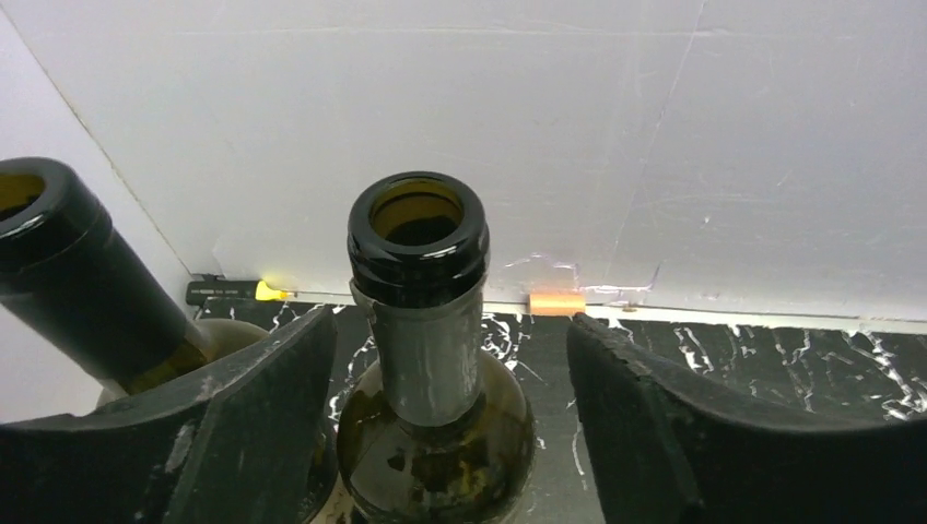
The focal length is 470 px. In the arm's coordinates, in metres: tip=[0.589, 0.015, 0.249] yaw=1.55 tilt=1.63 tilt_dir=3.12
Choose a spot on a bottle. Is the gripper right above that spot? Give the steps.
Bottle: at (82, 292)
Where the gripper would land: below the image
Error right in the image ≈ -0.083 m
Error up in the image ≈ -0.020 m (measured parallel to the ground, though from here the point appears above the landing spot)
Image right, in the arm's axes = (cos(yaw), sin(yaw)) = (cos(1.55), sin(1.55)) = (0.021, 1.000)
Image up, in the arm's axes = (-sin(yaw), cos(yaw)) = (-1.000, 0.021)
Move = error right × image right + error up × image up = -0.083 × (0.021, 1.000) + (-0.020) × (-1.000, 0.021) = (0.018, -0.083) m
New position = tip + move = (0.589, 0.015) + (0.018, -0.083) = (0.607, -0.068) m
Distance to move = √(0.018² + (-0.083)²) = 0.085 m
Lined up (within 0.02 m)? 0.085 ≥ 0.02, so no
